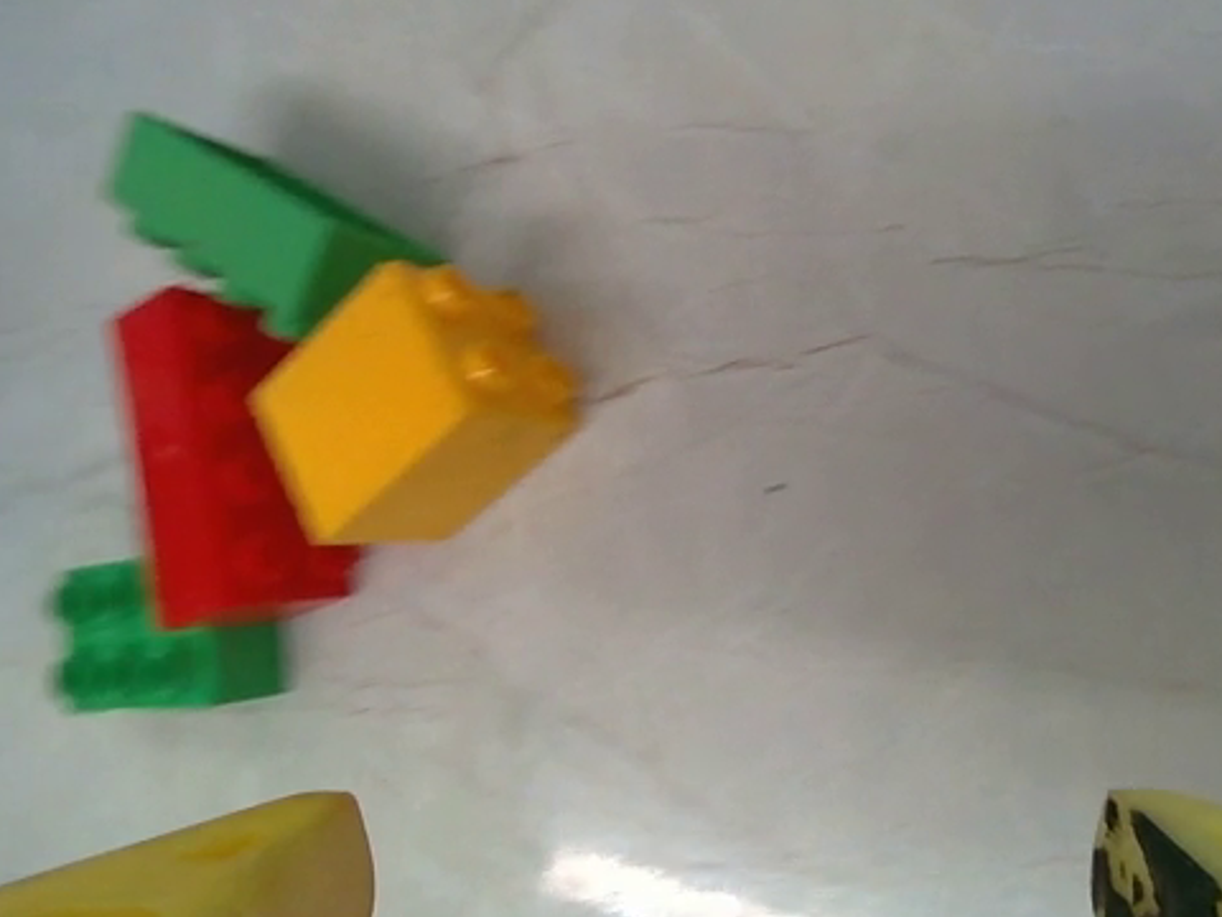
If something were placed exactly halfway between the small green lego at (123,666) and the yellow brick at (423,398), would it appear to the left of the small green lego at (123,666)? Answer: No
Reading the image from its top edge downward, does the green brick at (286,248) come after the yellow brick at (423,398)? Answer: No
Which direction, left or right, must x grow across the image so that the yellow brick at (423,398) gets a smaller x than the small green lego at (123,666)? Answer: Left
